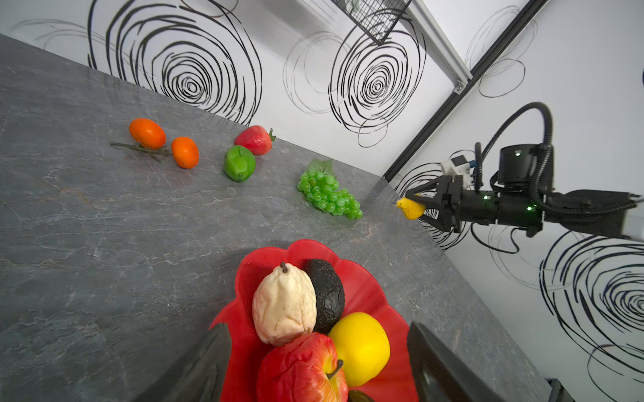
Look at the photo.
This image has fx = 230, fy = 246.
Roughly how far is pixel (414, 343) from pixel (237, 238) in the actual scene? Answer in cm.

27.3 cm

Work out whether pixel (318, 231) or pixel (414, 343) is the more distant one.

pixel (318, 231)

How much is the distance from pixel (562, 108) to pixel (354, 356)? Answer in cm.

82.5 cm

